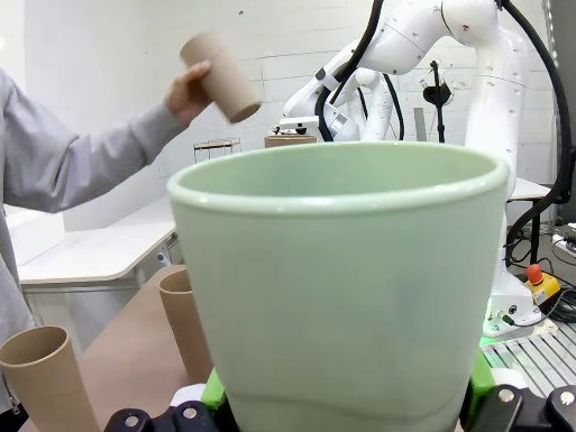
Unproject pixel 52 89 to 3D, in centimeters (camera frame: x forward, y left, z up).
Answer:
(187.4, 127.9, 68.2)

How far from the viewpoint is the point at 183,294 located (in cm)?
46.0

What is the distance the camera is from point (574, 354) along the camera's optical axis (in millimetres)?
644

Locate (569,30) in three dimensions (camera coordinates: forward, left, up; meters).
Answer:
(2.860, -2.589, 1.747)

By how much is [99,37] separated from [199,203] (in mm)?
2897

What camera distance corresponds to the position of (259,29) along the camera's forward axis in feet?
10.96

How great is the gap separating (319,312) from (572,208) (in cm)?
419.8

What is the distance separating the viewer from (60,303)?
6.052 feet

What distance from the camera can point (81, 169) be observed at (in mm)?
611

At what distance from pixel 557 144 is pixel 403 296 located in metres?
4.36

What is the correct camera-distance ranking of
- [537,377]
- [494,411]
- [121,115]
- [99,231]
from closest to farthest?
1. [494,411]
2. [537,377]
3. [99,231]
4. [121,115]

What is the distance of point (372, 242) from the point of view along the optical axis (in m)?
0.06

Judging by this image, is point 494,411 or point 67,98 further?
point 67,98

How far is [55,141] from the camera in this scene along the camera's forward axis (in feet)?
1.92

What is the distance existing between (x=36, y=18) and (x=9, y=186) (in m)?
1.70

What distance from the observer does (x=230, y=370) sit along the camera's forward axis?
0.09 meters

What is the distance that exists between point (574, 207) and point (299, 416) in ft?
13.64

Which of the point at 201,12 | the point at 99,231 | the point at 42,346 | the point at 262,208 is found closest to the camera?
the point at 262,208

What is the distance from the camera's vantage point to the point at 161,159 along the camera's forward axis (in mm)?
3608

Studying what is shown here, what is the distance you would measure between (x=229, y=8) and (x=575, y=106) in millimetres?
3301

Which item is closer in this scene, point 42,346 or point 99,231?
point 42,346

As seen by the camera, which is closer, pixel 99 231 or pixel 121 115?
pixel 99 231

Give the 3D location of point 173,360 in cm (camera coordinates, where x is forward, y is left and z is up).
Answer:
(59.9, 18.3, -22.7)
